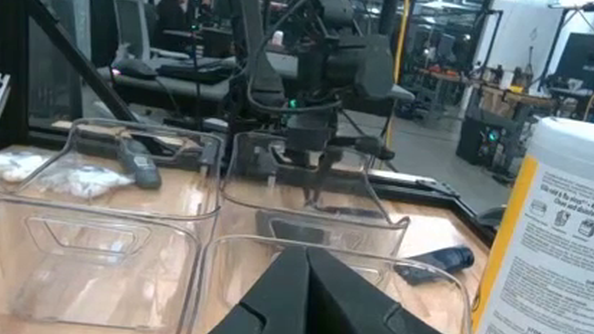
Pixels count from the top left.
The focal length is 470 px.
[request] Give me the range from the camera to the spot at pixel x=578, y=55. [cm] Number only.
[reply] 478.1
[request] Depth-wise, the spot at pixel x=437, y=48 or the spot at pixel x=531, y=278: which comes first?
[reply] spot at pixel x=531, y=278
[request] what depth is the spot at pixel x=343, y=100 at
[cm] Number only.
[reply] 61.0
